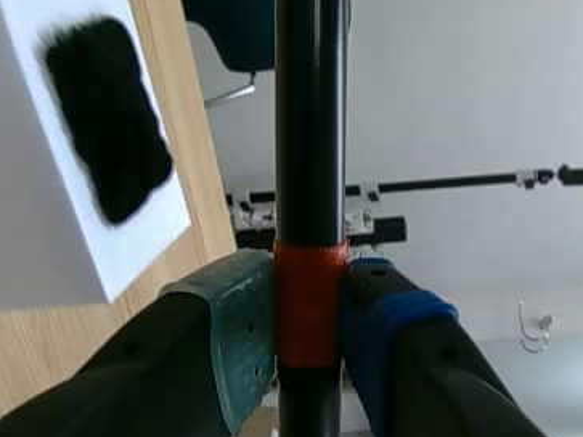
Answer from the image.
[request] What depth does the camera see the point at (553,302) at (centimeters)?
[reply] 253.8 centimeters
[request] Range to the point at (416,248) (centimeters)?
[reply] 239.1 centimeters
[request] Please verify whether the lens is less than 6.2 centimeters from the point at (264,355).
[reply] nope
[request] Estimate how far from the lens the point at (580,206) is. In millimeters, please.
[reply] 2036 millimeters
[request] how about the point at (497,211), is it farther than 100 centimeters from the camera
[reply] yep
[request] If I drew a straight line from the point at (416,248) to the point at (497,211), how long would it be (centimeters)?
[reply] 37.9 centimeters
